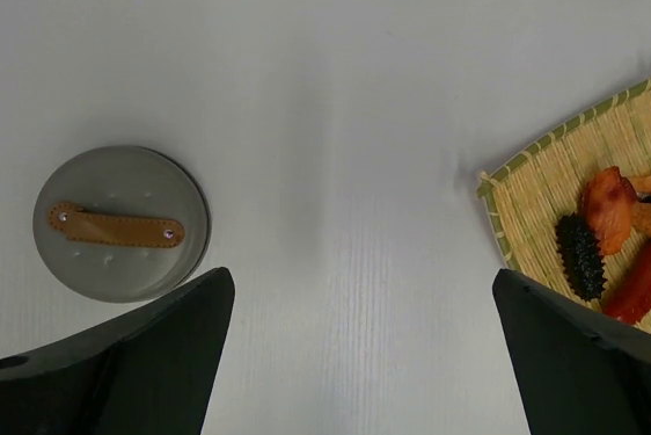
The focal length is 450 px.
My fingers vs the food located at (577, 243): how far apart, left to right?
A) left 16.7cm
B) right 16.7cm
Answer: B
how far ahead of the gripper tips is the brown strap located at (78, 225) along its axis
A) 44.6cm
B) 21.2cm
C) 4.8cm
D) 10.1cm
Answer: D
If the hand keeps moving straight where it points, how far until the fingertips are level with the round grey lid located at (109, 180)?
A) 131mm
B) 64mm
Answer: A
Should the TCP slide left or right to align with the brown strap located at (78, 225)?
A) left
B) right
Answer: A
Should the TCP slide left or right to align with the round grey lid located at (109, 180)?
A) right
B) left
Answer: B
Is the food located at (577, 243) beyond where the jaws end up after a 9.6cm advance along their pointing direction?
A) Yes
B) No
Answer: A
